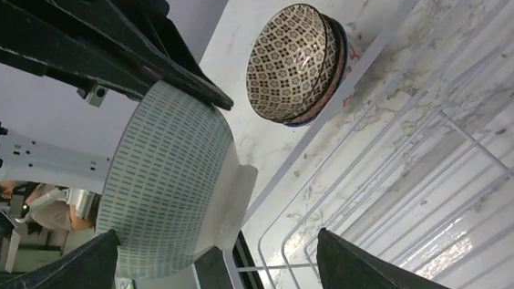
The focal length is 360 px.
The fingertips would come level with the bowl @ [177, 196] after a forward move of 2.0 centimetres.
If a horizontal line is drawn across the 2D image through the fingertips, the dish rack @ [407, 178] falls above it.
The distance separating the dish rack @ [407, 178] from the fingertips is 25.2 centimetres.
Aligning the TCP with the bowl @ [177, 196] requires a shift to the left.
